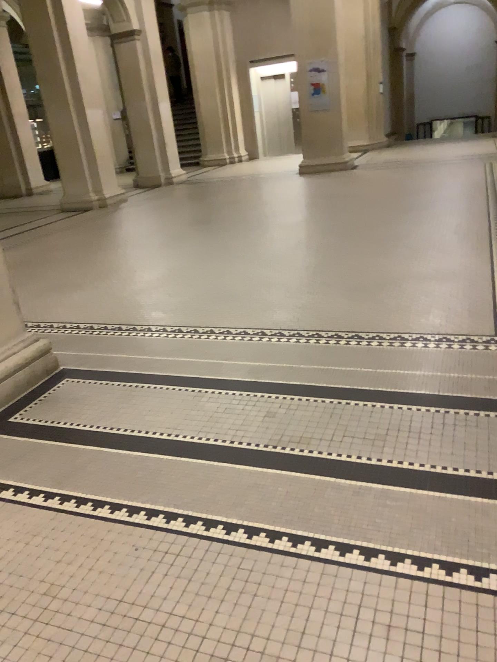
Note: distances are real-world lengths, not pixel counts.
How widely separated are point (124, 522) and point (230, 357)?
57.1 inches

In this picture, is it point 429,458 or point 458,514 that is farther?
point 429,458

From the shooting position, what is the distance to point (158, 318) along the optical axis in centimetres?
410

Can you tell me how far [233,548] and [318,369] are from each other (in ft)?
4.46

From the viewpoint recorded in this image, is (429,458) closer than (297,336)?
Yes

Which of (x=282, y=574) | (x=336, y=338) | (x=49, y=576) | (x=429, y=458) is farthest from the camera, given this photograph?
(x=336, y=338)

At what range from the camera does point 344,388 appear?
2.79 m

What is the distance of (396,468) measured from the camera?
2.15 metres

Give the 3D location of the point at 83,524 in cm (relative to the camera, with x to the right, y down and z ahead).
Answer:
(-61, 75, 204)

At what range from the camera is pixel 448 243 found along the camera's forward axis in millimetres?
4973

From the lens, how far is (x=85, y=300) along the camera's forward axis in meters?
4.62

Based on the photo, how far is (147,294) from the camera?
458 centimetres

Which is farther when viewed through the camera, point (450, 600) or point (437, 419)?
point (437, 419)

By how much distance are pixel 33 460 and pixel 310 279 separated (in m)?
2.70

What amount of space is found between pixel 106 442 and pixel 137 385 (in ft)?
1.92

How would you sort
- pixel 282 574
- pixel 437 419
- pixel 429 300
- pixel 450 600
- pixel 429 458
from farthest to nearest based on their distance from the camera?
1. pixel 429 300
2. pixel 437 419
3. pixel 429 458
4. pixel 282 574
5. pixel 450 600

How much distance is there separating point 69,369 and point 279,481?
1.79m

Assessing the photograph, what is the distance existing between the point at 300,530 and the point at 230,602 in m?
0.36

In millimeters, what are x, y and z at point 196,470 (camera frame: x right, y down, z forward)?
(-211, 614, 2281)

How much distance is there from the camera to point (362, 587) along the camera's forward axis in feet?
5.33

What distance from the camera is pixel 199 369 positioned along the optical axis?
3207 mm

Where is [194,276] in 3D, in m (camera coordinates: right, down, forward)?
(-0.48, -0.42, 4.90)

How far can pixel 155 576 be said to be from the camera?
5.79 ft
